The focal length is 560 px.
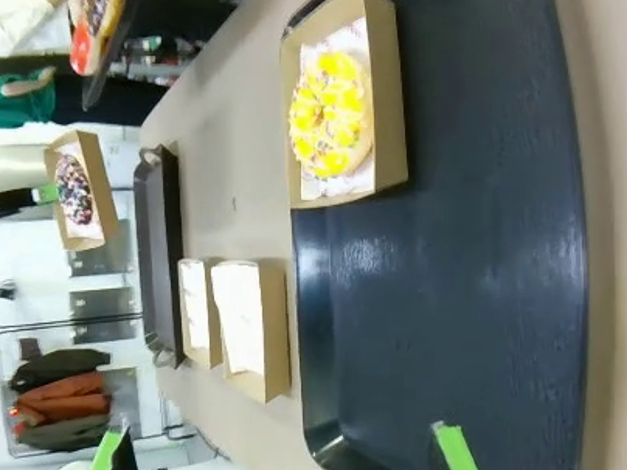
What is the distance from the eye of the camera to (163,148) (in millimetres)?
916

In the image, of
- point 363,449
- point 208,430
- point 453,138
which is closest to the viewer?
point 453,138

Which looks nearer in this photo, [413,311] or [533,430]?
[533,430]

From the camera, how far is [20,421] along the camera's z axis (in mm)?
3682

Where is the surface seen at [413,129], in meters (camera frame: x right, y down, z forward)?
(0.066, -0.070, 0.365)

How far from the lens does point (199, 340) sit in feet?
2.62

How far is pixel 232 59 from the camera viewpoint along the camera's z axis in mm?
663

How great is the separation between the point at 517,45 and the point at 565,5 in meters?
0.04

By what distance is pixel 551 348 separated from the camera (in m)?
0.27

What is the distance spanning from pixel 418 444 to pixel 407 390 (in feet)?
0.13

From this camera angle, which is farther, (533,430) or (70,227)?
(70,227)

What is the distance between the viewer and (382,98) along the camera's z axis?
13.85 inches

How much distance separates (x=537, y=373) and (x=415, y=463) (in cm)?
13.7

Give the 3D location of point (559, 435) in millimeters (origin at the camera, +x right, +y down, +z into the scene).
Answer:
(131, 101, 263)

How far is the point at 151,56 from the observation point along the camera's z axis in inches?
121.86

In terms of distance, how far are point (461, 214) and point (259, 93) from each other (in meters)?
0.34

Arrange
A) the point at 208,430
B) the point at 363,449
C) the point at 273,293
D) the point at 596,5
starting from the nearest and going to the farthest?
the point at 596,5 → the point at 363,449 → the point at 273,293 → the point at 208,430

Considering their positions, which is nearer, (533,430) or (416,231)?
(533,430)

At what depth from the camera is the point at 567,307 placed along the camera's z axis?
26.2 cm

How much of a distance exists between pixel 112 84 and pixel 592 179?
2.96 m

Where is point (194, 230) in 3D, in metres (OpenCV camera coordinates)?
(-0.179, -0.008, 0.841)

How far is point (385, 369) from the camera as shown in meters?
0.40

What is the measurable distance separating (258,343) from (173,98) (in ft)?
1.66
